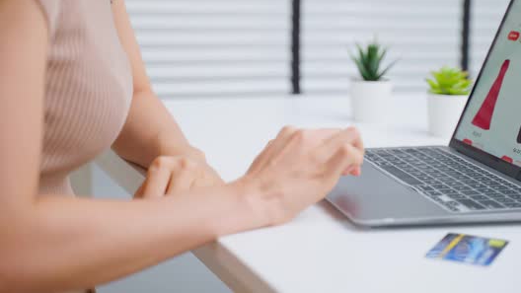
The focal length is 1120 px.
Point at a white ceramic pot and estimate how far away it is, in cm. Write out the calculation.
Pixel: (444, 113)
Edge pixels: (436, 135), (451, 95)
Apparent span = sqrt((451 - 436)^2 + (135 - 95)^2) = 43 px
True span: about 6.0 cm
Distance = focal length * true span / apparent span = 1120 * 6.0 / 43 = 156.3 cm
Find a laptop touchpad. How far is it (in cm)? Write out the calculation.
Pixel: (381, 198)
Edge pixels: (334, 189), (450, 213)
Apparent span = sqrt((450 - 334)^2 + (213 - 189)^2) = 118 px
True span: about 11.9 cm
Distance = focal length * true span / apparent span = 1120 * 11.9 / 118 = 112.9 cm
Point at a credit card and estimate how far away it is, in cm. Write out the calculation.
Pixel: (468, 249)
Edge pixels: (426, 254), (508, 243)
Apparent span = sqrt((508 - 426)^2 + (254 - 243)^2) = 83 px
True span: about 7.6 cm
Distance = focal length * true span / apparent span = 1120 * 7.6 / 83 = 102.6 cm
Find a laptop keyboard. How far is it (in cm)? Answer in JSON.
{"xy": [455, 181], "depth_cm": 120.1}
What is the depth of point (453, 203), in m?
1.114
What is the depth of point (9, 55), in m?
0.924
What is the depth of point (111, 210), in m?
0.979
